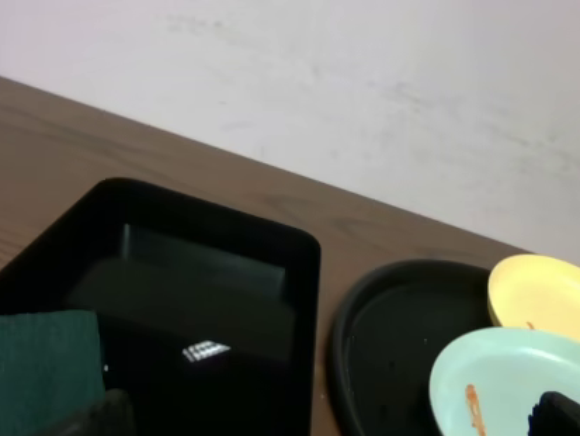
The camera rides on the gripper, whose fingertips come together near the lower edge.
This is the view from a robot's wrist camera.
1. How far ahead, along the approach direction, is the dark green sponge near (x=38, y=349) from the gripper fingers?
0.119 metres
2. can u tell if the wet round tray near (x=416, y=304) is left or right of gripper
right
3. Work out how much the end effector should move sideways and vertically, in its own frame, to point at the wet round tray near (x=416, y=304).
0.082 metres right, 0.168 metres down
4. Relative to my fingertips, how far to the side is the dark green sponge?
0.153 metres left
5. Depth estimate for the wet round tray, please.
0.445 metres
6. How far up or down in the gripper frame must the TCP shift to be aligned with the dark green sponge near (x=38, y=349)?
0.077 metres down
